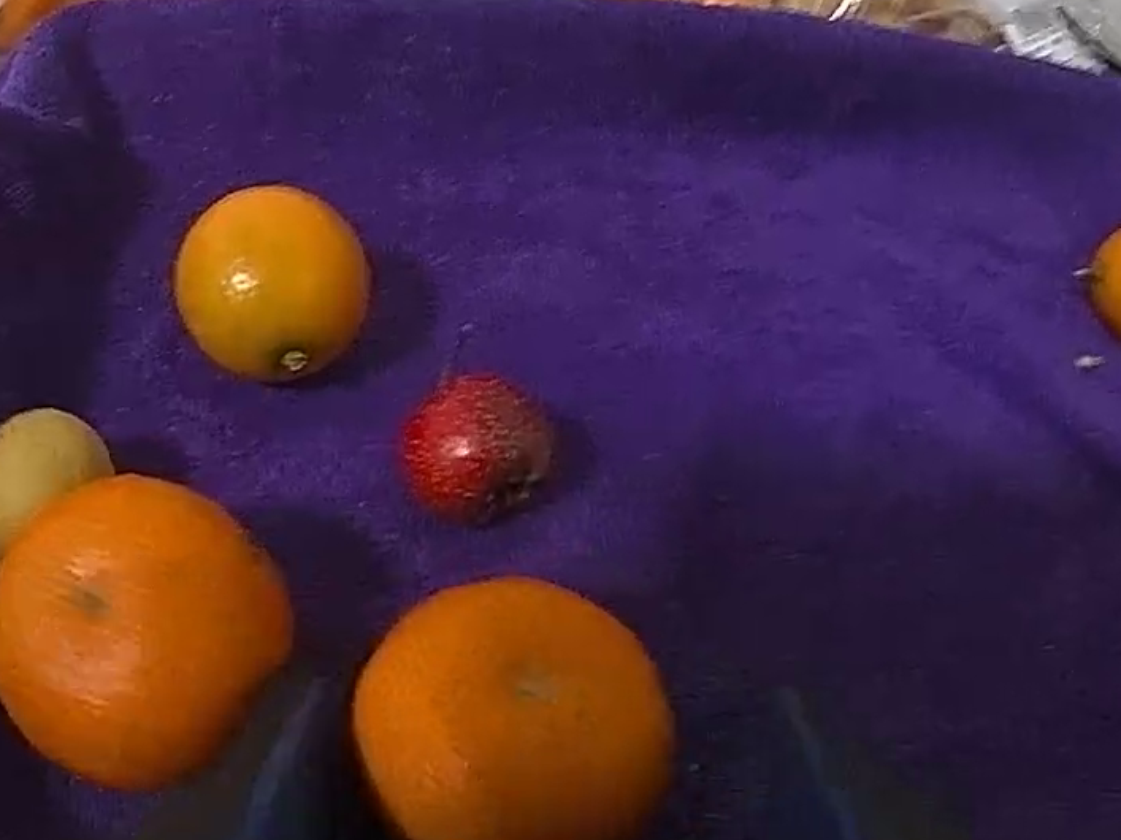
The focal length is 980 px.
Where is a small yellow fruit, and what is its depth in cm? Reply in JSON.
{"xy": [37, 473], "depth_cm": 12.4}
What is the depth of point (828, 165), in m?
0.226
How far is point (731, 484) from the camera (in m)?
0.164
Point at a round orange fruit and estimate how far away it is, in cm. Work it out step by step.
Location: (271, 282)
Edges: (184, 328), (358, 241)
Size in the image = √((358 - 184)² + (328 - 241)²) = 195 px
Real size ≈ 3.2 cm
Depth = focal length · real size / size in the image = 980 · 3.2 / 195 = 16.1 cm
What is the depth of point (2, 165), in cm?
14.9
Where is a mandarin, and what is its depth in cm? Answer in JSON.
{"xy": [512, 731], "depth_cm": 10.5}
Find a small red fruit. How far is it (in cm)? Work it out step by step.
Location: (478, 446)
Edges: (422, 504), (528, 397)
Size in the image = √((528 - 422)² + (504 - 397)²) = 151 px
Real size ≈ 2.3 cm
Depth = focal length · real size / size in the image = 980 · 2.3 / 151 = 14.9 cm
